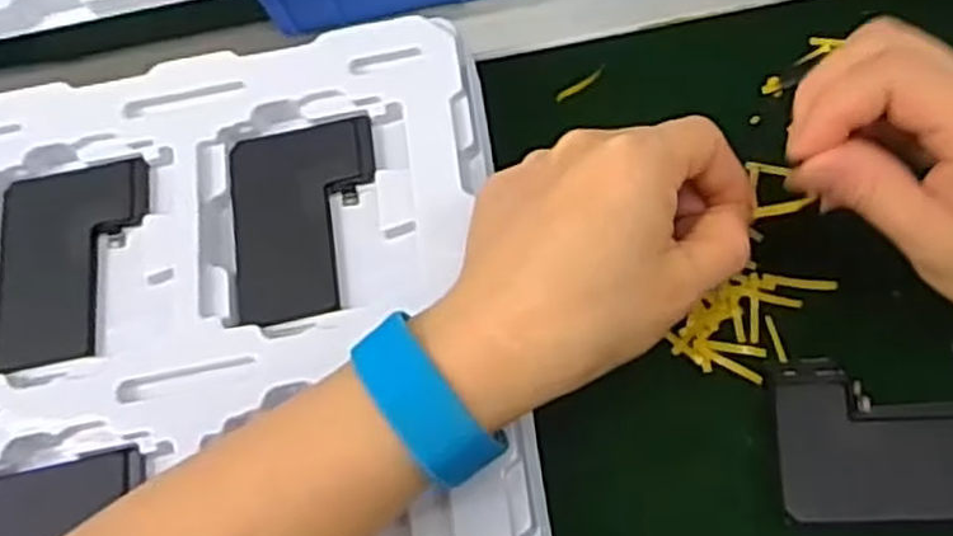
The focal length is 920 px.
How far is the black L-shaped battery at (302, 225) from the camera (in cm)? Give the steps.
Opposite edges: (302, 129), (302, 320)
Physical span ≈ 7.5 cm
Span in the image = 320 − 129 = 191 px
Depth = focal length × physical span ÷ span in the image = 920 × 7.5 ÷ 191 = 36.1 cm
